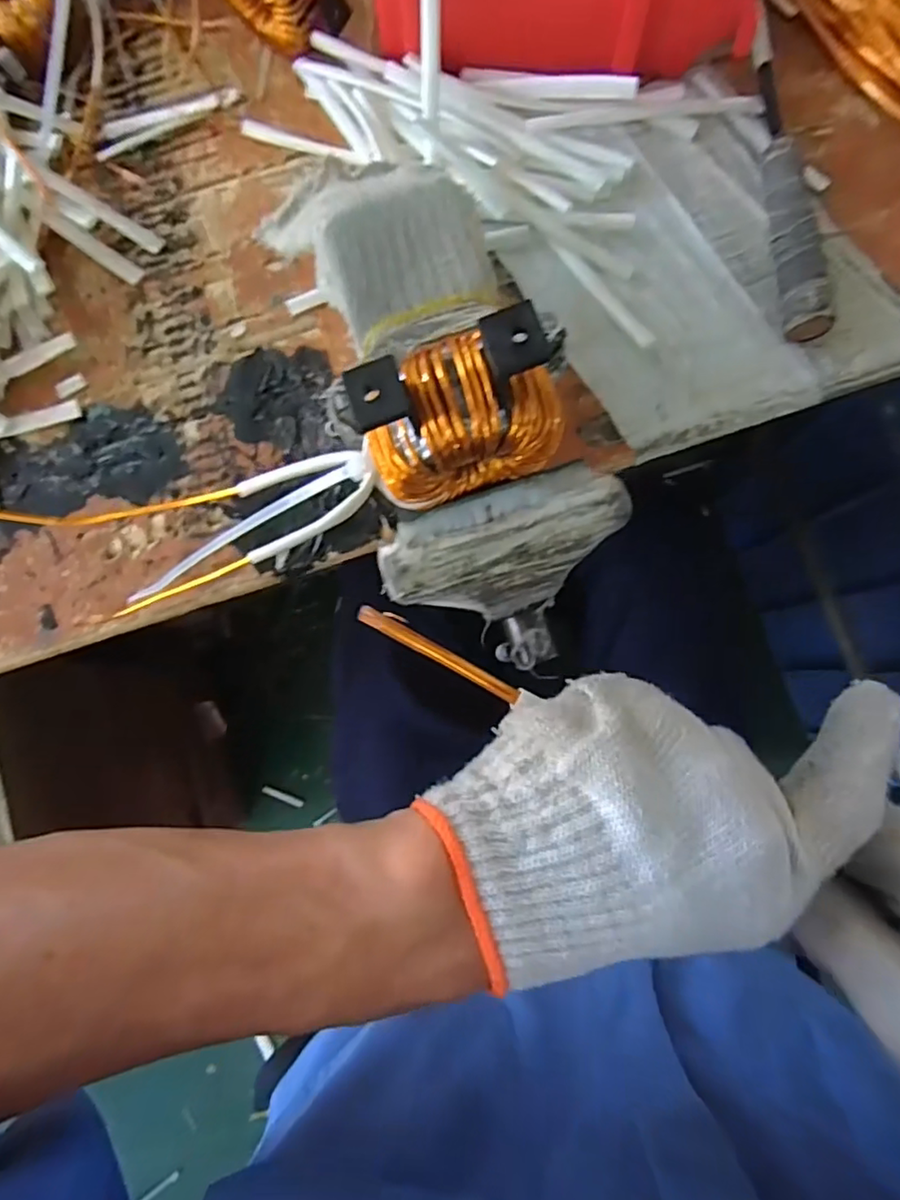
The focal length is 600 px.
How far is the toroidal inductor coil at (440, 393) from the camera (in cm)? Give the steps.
Endpoints: (354, 420), (561, 339)
True size ≈ 8.1 cm
Size in the image = sqrt((561 - 354)^2 + (420 - 339)^2) = 222 px
Depth = focal length * true size / size in the image = 600 * 8.1 / 222 = 21.9 cm
